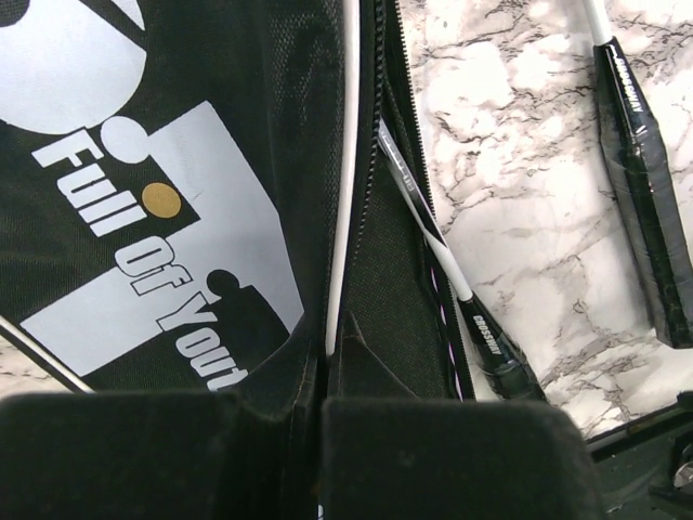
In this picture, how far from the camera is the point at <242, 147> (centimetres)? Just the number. 15.9
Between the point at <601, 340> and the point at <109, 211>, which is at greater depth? point at <601, 340>
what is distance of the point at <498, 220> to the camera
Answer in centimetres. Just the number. 21.8
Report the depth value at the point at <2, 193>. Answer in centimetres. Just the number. 14.3
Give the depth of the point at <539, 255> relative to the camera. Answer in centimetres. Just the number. 23.6
